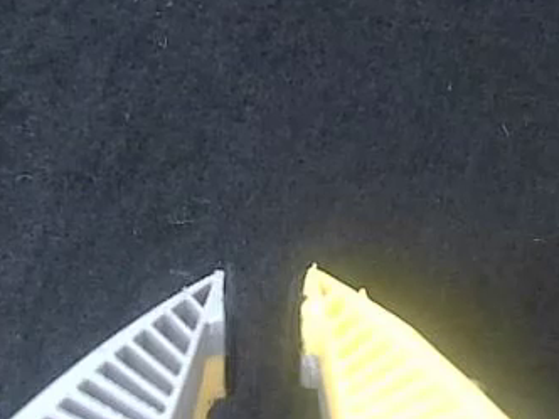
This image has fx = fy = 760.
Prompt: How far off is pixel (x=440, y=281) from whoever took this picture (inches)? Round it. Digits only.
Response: 7

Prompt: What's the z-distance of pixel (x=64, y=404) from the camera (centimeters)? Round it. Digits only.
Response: 10

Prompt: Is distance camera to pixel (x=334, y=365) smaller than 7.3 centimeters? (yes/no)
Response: no

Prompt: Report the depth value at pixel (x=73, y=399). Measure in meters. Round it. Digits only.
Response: 0.10

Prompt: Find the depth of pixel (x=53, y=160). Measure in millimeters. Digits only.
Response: 166

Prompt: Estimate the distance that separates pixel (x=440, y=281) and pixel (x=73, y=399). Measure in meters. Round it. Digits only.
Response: 0.10

